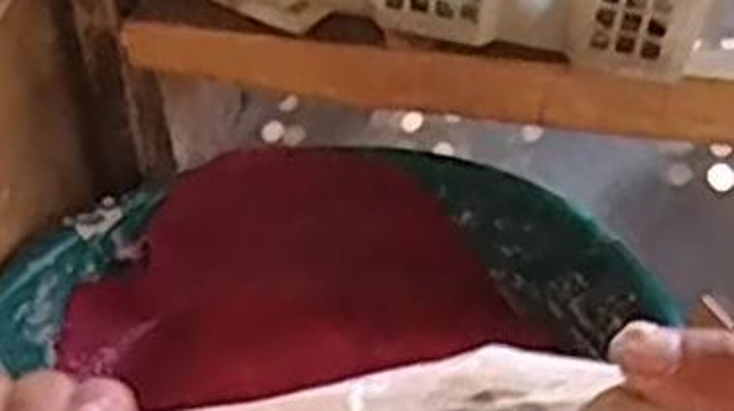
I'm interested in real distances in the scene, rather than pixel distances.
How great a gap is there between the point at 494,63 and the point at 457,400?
48.6cm

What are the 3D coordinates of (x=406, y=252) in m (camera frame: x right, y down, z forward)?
(0.027, 0.032, 0.868)

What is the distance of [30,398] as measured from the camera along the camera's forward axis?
34.4 centimetres

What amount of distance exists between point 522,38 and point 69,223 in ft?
1.045

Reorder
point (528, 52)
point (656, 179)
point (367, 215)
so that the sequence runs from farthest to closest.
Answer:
1. point (656, 179)
2. point (367, 215)
3. point (528, 52)

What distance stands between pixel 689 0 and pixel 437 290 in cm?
26.7

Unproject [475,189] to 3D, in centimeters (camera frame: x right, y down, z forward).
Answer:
(7.4, -1.1, 86.9)

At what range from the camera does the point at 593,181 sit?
1122 mm

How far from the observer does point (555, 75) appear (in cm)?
78.9

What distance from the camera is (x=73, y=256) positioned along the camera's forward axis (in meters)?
0.851

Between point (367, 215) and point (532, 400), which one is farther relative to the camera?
point (367, 215)

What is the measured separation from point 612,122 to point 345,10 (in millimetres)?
183

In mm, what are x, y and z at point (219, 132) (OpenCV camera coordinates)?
(-137, -68, 1202)

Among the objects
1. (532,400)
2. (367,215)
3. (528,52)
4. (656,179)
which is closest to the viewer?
(532,400)

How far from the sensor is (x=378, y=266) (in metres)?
0.870

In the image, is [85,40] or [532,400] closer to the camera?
[532,400]

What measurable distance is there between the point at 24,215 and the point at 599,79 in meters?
0.385

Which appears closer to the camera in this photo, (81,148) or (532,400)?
(532,400)

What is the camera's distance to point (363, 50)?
819 mm

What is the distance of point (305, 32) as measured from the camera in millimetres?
802

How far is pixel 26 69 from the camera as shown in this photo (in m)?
0.854

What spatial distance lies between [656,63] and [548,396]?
456mm

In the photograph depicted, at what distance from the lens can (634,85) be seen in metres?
0.781
